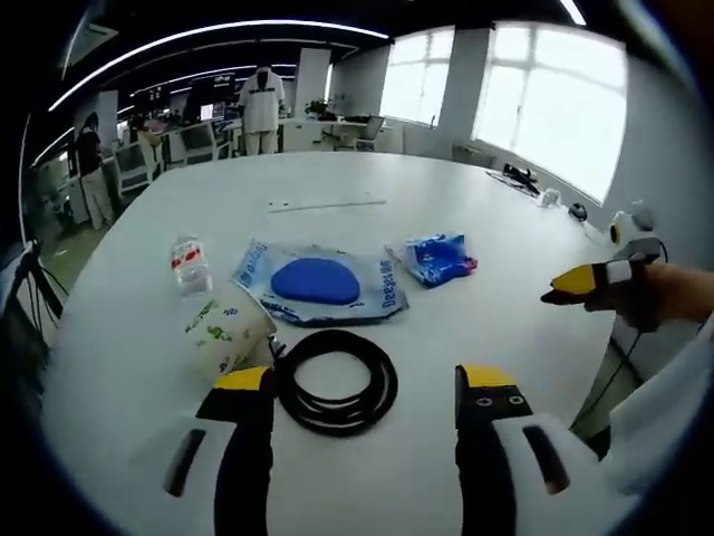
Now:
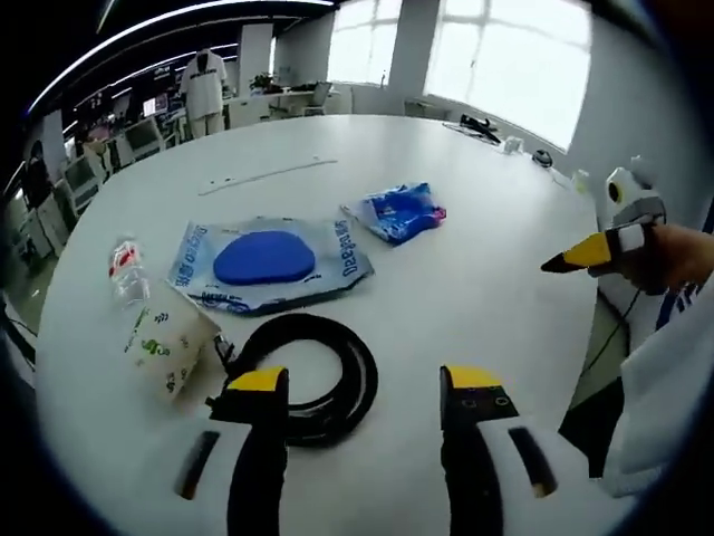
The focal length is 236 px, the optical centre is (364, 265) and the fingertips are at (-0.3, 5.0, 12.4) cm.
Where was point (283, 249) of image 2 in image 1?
[334, 276]
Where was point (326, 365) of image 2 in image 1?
[356, 374]
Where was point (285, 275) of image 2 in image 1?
[333, 298]
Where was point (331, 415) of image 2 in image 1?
[357, 412]
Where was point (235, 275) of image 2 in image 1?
[290, 290]
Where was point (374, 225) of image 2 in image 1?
[413, 268]
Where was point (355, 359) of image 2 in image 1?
[382, 373]
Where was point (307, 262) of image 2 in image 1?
[353, 291]
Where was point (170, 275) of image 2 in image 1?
[233, 279]
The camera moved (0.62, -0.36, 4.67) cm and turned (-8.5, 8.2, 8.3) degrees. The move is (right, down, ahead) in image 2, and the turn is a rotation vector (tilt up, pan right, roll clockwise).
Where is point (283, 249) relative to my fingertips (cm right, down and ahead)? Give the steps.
Match in image 1: (334, 276)
Lens distortion: too large to triangulate
Depth: about 24.3 cm
Right of the camera: about -8.6 cm
Down from the camera: about -1.7 cm
From the fingertips = (right, down, depth) - fingertips = (-8.6, -1.7, 24.3) - (-0.3, 5.0, 12.4) = (-8.3, -6.7, 11.9) cm
Between the fingers? no
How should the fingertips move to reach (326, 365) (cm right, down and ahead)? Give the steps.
Match in image 1: (356, 374)
Lens distortion: too large to triangulate
Depth: about 17.2 cm
Right of the camera: about -3.0 cm
Down from the camera: about 7.9 cm
From the fingertips = (right, down, depth) - fingertips = (-3.0, 7.9, 17.2) - (-0.3, 5.0, 12.4) = (-2.7, 2.9, 4.8) cm
Between the fingers? no
